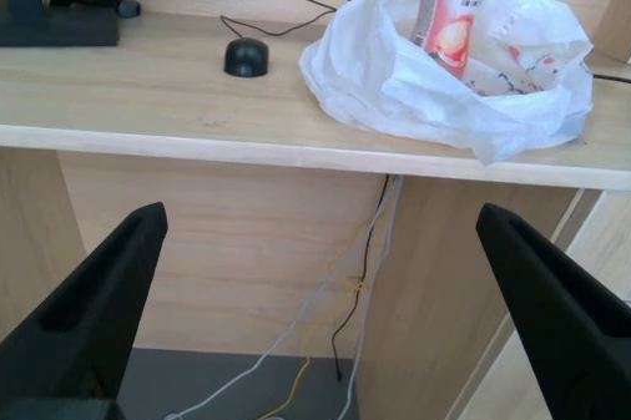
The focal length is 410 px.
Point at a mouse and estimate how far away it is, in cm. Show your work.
Location: (243, 60)
Edge pixels: (225, 57), (267, 57)
Size in the image = 267 − 225 = 42 px
Real size ≈ 4.8 cm
Distance = focal length × real size ÷ size in the image = 410 × 4.8 ÷ 42 = 46.9 cm
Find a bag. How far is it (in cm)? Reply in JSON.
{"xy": [379, 85], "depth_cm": 30.0}
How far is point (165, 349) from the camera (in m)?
1.235
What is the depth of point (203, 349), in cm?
125.5
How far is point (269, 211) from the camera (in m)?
0.927
